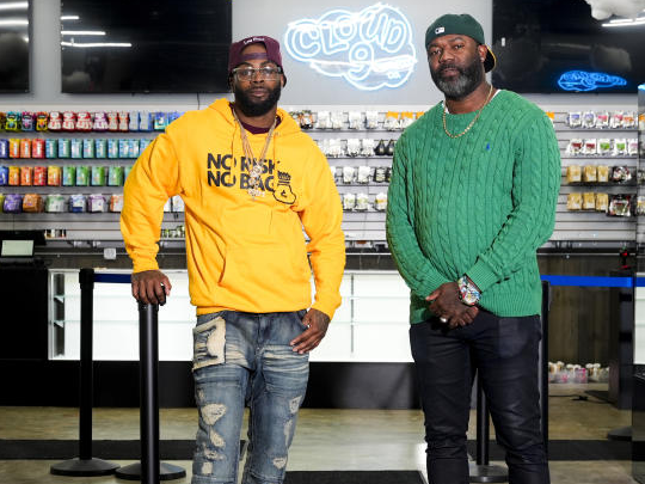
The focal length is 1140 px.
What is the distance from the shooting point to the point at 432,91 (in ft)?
34.8

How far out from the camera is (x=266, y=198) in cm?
326

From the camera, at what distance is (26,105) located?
35.0 feet

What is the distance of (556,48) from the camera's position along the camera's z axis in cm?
1052

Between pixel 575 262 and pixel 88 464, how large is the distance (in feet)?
17.9

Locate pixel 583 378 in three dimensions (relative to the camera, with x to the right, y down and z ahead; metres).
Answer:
(2.16, 1.13, 9.52)

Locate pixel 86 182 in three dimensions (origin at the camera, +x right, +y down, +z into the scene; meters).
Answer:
(-2.13, -0.54, 10.30)

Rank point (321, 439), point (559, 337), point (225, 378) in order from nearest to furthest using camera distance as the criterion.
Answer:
point (225, 378), point (321, 439), point (559, 337)

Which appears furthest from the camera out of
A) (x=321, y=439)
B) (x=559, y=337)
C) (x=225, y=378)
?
(x=559, y=337)

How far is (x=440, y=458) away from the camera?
3394 millimetres

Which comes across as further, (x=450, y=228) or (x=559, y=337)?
(x=559, y=337)

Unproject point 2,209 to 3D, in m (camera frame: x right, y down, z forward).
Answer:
(-2.92, -0.30, 10.40)

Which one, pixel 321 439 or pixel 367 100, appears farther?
pixel 367 100

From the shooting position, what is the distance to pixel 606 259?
982 cm

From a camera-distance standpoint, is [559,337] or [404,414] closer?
[404,414]

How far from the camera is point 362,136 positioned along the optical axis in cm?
1037

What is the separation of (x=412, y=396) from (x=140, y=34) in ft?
15.1

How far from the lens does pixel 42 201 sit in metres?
10.4

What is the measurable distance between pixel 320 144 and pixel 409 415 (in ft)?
11.3

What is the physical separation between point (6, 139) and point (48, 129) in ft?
1.48

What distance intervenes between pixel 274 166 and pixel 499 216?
66 cm

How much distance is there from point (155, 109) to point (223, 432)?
301 inches

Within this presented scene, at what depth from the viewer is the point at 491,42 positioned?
10.6 meters
